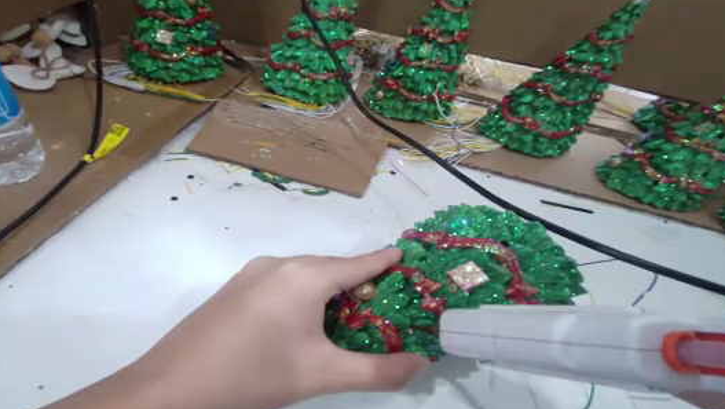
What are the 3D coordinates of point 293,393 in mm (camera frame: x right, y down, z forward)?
(-25, 91, 148)

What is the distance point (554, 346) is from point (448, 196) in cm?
29.4

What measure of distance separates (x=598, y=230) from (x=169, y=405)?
1.262 feet

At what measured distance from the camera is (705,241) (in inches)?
16.96

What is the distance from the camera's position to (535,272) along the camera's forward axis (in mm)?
220

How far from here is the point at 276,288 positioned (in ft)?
0.522

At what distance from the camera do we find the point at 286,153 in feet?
1.273

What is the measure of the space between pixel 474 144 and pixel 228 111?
252 mm

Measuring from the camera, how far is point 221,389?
13.7 centimetres

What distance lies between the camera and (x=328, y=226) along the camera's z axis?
33.0 centimetres

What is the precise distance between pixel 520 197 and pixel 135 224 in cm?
33.4

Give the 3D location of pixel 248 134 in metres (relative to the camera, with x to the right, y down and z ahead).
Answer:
(-0.106, -0.085, 0.397)

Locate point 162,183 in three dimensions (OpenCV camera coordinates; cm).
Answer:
(-15.9, -2.3, 32.7)

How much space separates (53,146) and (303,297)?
0.292 metres

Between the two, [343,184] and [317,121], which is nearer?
[343,184]

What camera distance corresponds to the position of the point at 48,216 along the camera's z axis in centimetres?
26.5

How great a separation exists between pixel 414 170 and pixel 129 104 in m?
0.276

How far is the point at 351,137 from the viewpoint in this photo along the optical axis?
1.411ft

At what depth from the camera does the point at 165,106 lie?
0.395m
